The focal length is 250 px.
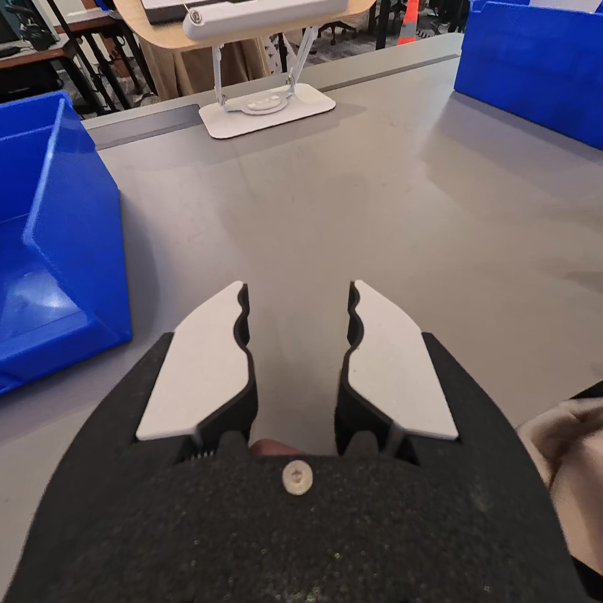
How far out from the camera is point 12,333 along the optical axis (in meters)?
0.215

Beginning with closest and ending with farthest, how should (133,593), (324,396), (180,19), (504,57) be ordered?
(133,593)
(324,396)
(180,19)
(504,57)

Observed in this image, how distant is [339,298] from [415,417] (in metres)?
0.149

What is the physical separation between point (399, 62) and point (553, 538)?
0.775m

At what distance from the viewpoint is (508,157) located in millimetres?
306

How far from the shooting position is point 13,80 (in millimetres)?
1562

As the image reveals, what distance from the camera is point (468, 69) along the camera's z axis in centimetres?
39.9

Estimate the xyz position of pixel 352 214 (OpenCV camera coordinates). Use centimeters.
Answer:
(5.4, -9.3, 27.0)

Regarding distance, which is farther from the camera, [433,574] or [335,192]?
[335,192]

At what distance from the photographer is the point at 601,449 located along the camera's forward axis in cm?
18.0

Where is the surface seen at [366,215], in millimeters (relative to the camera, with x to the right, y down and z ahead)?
(68, -90, 266)

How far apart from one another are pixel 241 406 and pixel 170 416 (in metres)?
0.018

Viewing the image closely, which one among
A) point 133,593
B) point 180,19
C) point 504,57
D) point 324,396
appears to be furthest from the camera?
point 504,57

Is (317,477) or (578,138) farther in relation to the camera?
(578,138)

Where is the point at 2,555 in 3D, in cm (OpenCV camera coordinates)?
(-15.7, 13.3, 13.3)

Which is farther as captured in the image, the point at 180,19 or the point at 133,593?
the point at 180,19

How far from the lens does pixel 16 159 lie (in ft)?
0.933

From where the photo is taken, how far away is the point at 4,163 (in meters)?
0.283

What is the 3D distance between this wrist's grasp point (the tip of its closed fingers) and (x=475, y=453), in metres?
0.105

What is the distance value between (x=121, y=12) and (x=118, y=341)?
36.2 centimetres

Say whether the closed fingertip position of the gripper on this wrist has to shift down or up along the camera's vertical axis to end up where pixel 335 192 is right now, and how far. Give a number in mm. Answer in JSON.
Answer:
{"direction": "up", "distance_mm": 118}

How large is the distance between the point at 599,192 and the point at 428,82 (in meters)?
0.374

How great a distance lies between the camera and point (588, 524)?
0.529 feet

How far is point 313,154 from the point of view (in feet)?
1.158

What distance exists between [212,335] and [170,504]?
5.1 centimetres

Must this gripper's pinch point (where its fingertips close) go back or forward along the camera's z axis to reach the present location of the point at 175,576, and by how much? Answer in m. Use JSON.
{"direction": "back", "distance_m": 0.105}

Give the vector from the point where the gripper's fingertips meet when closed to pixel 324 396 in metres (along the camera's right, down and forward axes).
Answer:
(0.016, 0.072, 0.022)
